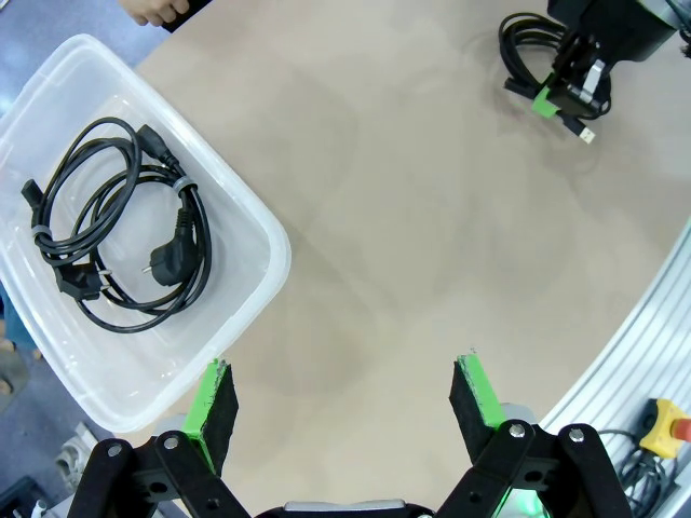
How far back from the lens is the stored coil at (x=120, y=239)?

The depth is 36.0 cm.

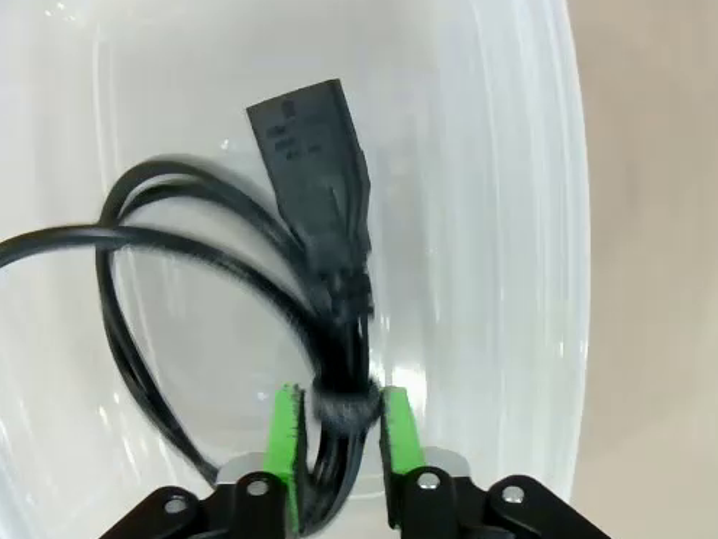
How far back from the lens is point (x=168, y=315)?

The depth is 23.6 cm.

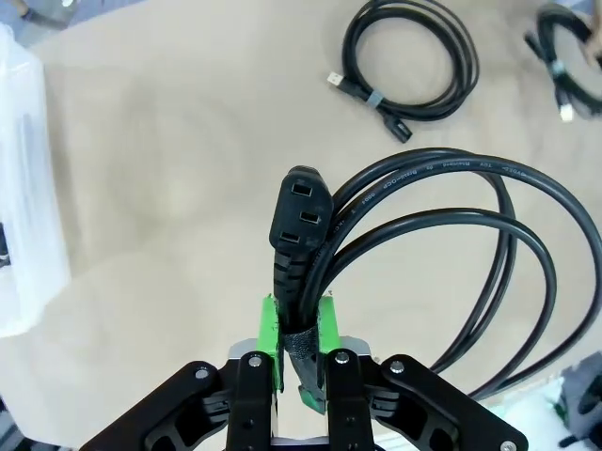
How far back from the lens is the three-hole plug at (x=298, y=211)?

The depth is 12.1 cm.

